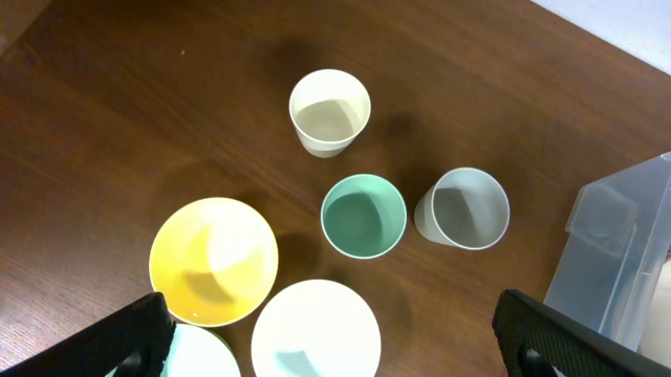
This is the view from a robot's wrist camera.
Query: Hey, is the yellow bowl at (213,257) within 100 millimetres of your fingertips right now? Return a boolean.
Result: false
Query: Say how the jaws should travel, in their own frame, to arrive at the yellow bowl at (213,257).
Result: left by 132 millimetres; down by 154 millimetres; forward by 225 millimetres
